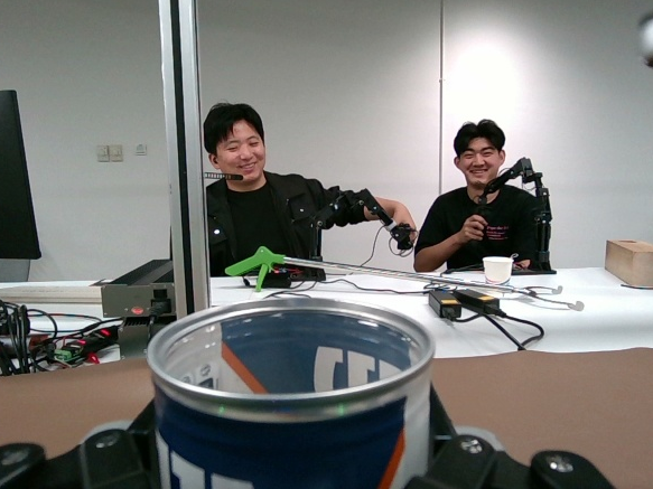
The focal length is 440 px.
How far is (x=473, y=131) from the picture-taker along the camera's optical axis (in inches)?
59.72

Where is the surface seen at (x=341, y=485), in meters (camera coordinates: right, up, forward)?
(0.003, -0.055, 0.098)

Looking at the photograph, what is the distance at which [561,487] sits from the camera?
3.66 inches

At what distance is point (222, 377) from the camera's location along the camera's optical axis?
0.489 feet

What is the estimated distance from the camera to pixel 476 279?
3.899 feet

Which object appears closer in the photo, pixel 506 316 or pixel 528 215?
pixel 506 316

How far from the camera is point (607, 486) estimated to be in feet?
0.309

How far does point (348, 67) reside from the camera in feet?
11.083

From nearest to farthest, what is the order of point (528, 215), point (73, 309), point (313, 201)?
1. point (73, 309)
2. point (528, 215)
3. point (313, 201)

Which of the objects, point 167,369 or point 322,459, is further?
point 167,369

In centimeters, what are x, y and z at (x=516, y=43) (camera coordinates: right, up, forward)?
(150.8, 159.7, 340.3)

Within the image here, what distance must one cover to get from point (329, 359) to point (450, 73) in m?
3.680

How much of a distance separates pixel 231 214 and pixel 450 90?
2605 millimetres

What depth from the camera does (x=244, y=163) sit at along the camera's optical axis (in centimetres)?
144.3

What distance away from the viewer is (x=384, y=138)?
3480 mm

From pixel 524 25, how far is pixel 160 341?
4038 millimetres

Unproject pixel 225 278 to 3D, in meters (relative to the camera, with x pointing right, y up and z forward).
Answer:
(-0.301, -0.101, 1.300)

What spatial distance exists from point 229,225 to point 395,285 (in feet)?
2.046

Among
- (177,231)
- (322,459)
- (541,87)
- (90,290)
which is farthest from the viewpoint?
(541,87)

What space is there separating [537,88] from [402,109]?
43.37 inches

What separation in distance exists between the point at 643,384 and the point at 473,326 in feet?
0.970

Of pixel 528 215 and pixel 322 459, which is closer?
pixel 322 459

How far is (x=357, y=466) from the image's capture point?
3.94 inches
